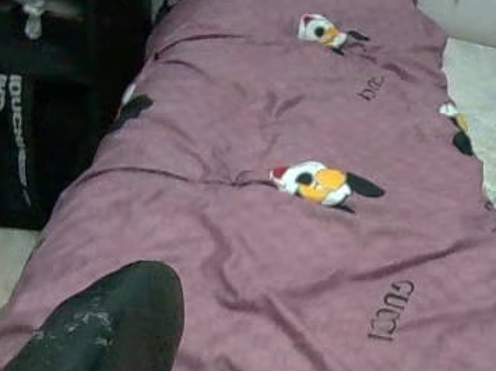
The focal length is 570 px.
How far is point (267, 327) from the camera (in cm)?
48.9
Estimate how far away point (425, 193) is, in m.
0.72
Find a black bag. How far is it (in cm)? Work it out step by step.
Pixel: (18, 122)
Edge pixels: (0, 224), (27, 14)
Size in the image = √((27 − 0)² + (224 − 14)²) = 212 px
True size ≈ 38.5 cm
Depth = focal length × true size / size in the image = 570 × 38.5 / 212 = 103.5 cm
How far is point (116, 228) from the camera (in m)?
0.56
